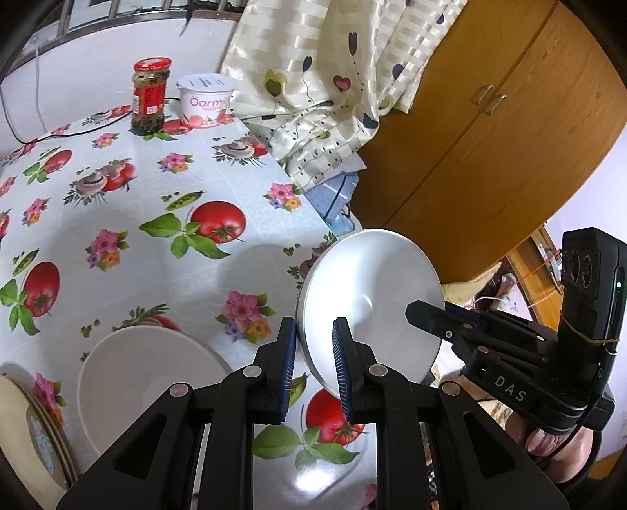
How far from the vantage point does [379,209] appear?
1000 millimetres

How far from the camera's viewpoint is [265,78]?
0.444 meters

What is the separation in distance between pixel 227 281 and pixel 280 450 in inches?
6.85

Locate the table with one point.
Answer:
(117,220)

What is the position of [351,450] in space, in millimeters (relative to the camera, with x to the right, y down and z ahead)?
(40, 187, 186)

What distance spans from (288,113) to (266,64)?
0.472 feet

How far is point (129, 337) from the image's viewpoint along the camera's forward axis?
0.111m

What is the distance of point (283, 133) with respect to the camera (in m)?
0.514

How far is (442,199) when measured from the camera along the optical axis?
30.25 inches

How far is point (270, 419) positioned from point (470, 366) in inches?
4.19

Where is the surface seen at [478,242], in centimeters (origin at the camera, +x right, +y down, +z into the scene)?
(59.5, -7.7, 71.1)

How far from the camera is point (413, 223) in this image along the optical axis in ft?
2.945

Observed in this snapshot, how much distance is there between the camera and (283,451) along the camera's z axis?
0.168 metres

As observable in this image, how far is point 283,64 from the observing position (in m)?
0.402

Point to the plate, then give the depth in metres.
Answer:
(372, 305), 0.184 metres

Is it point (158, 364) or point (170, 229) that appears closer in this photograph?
point (158, 364)

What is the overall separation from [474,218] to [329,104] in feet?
1.984

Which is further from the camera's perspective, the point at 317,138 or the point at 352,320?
the point at 317,138

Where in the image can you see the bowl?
(145, 372)

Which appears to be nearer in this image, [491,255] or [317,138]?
[317,138]
